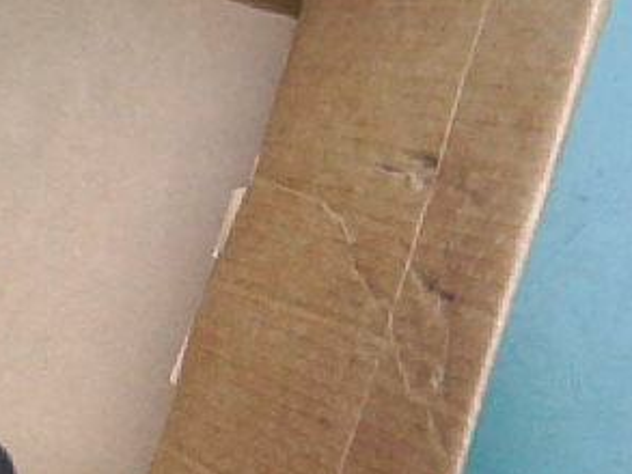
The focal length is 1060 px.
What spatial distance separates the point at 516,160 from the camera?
0.218 m

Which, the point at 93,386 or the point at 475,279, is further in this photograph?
the point at 93,386

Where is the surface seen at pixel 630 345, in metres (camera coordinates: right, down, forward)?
(0.096, 0.033, 0.324)

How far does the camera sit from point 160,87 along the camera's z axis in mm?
335

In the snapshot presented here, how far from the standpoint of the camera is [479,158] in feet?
0.737

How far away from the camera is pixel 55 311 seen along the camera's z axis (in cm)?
33.2

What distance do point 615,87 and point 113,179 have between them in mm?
159

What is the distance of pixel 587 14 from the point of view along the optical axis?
0.710 ft

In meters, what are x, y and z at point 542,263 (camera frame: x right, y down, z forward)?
(0.070, 0.008, 0.328)

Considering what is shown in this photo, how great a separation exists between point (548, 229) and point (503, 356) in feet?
0.137

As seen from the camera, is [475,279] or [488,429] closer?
[475,279]

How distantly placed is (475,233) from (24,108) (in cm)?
17.7

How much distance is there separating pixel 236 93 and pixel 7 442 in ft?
0.424

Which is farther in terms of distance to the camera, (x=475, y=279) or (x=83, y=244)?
(x=83, y=244)

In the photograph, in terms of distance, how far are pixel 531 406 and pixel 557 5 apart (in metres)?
0.144

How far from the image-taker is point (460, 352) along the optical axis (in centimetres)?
21.1

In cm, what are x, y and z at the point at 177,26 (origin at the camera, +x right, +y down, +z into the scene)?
(-4.3, -6.6, 33.7)

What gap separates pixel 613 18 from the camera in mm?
332

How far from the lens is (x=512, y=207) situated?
0.214m

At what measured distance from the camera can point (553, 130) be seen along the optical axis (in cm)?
21.4

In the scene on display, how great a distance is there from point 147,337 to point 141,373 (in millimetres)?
11
